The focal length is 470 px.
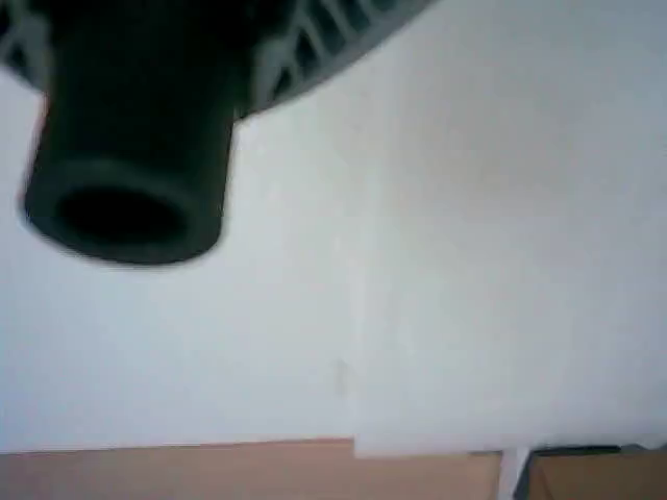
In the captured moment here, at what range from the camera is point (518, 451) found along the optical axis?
0.26m

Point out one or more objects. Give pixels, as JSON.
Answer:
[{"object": "black sleeve", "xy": [130, 156]}, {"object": "box", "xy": [599, 474]}]

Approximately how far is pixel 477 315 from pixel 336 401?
104 millimetres

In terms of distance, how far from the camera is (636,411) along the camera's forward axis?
272 mm

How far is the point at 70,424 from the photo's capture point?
278 mm

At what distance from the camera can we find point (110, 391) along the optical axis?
11.34 inches

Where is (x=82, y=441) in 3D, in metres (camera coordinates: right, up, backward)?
(-0.141, -0.114, -0.273)

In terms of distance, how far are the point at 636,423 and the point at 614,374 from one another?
2.8 centimetres

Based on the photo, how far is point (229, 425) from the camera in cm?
27.6

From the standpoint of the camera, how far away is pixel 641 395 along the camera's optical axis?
27.7 centimetres

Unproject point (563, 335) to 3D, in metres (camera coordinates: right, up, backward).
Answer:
(0.145, -0.058, -0.293)

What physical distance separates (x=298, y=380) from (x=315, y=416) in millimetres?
23

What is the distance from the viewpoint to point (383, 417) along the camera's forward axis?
0.27 meters

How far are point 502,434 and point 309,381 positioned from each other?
0.11m

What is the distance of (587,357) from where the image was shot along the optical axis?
28.8cm
